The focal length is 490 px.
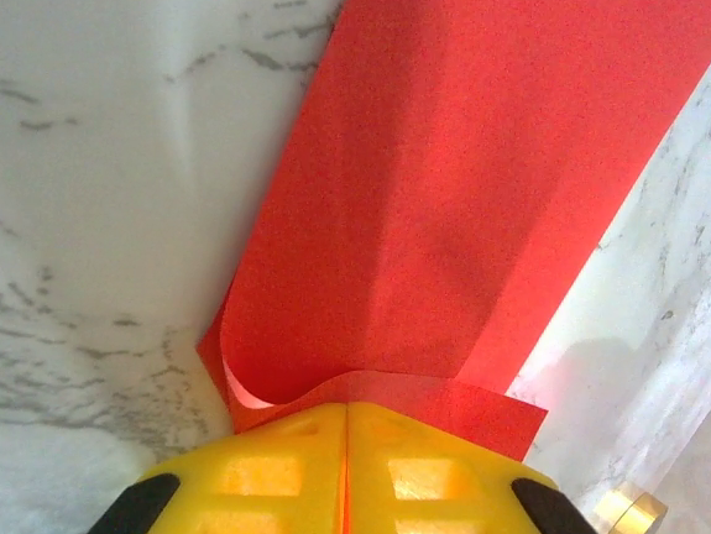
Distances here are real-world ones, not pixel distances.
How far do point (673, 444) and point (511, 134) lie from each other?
0.493 meters

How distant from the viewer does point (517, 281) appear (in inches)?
4.36

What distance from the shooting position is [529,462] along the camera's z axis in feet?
0.602

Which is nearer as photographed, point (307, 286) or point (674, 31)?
point (307, 286)

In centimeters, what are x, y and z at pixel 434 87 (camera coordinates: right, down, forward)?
(1.1, -2.6, 7.0)

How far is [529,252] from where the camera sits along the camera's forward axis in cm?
10.8

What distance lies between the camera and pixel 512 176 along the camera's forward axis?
0.302 feet

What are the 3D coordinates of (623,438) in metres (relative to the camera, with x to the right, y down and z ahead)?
(0.157, 0.100, 0.284)

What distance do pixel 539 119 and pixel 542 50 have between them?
0.041 ft

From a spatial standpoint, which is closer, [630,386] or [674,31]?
[674,31]

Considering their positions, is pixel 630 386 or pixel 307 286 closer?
pixel 307 286

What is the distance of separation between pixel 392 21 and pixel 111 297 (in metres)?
0.047

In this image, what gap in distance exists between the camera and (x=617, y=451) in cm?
28.8

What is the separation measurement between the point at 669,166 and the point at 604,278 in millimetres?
37

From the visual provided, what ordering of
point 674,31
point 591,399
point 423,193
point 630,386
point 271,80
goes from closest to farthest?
point 271,80 → point 423,193 → point 674,31 → point 591,399 → point 630,386

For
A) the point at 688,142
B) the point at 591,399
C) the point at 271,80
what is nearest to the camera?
the point at 271,80

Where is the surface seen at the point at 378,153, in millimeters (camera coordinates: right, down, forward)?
(3, -16, 68)

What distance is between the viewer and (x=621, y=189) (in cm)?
12.7

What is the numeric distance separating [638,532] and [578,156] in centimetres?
48.0

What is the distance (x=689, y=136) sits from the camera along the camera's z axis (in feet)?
0.470

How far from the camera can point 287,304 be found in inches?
2.74

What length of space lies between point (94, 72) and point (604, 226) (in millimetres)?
124

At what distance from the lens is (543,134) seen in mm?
93
